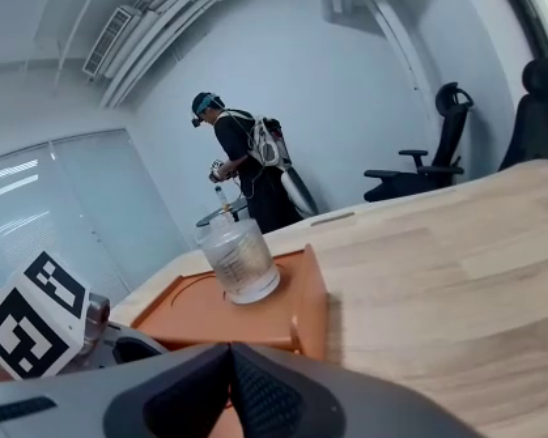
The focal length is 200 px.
Depth to the surface at x=137, y=235, please. [feet]
Answer: 7 ft.
What's the depth to the surface at x=260, y=97, in feet?
Answer: 6 ft.
Compute the depth of the surface at x=398, y=161 in camera coordinates. [feet]
Answer: 6 ft.
Between the surface at x=101, y=353 and the surface at x=326, y=300, which is further from where the shot was taken?
Answer: The surface at x=326, y=300.
Depth estimate for the surface at x=119, y=171, please. [feet]
Answer: 7 ft.
For this image, determine the depth of the surface at x=224, y=77. [feet]
Answer: 6 ft.
